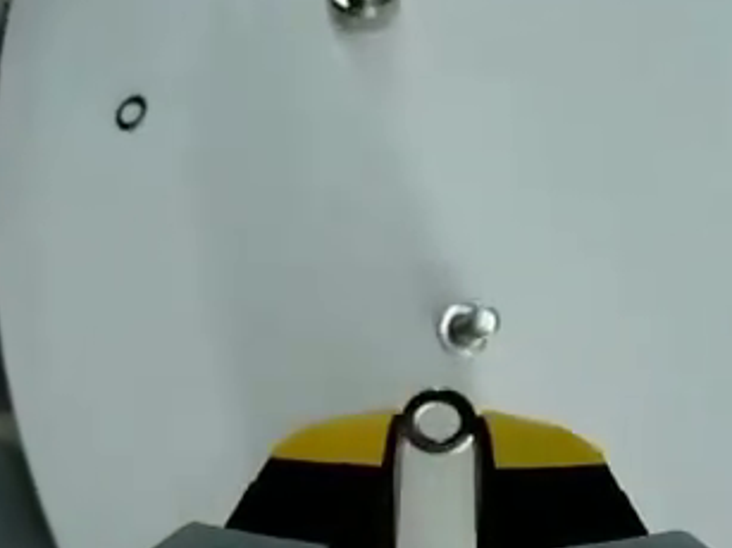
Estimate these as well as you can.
Estimate the true distance between point (213, 115) and point (172, 291). I need it in cm. A rough figure will do.
8 cm
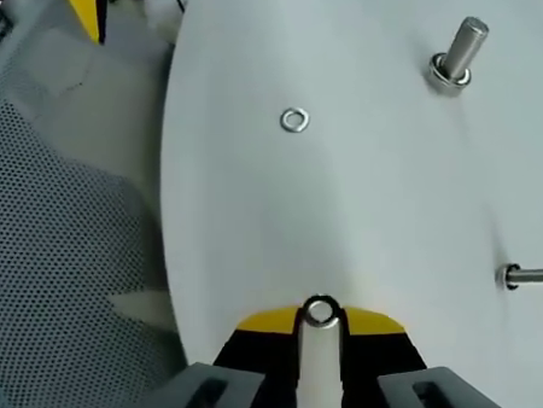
Estimate the true distance between the loose washer at (295, 118) and the large bolt at (457, 54). I need it in cm. A rough figure will do.
12 cm
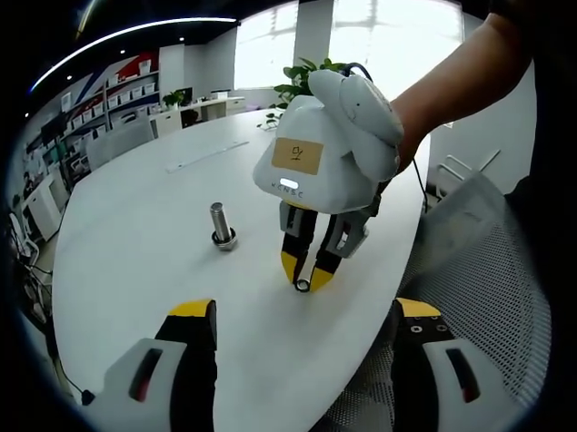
Estimate the true distance between point (270, 134) and the upright steel bolt at (222, 224). I need it in cm. A rough figure will do.
58 cm
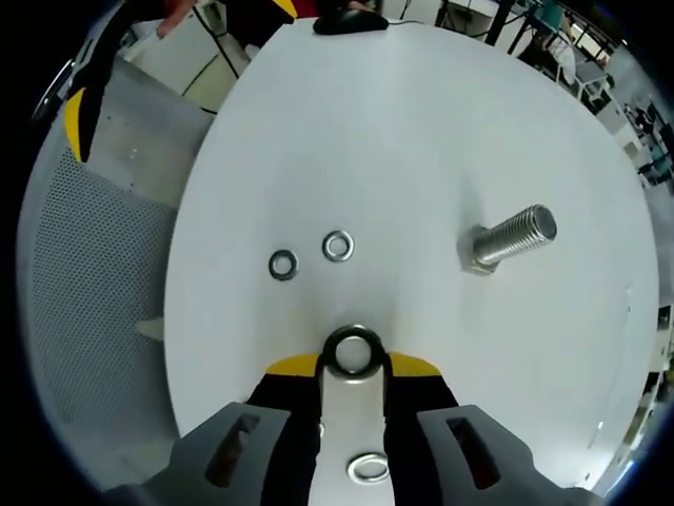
Estimate the true distance between point (434, 229) and the bolt at (511, 238). I need it in cm. A rough figure will do.
6 cm
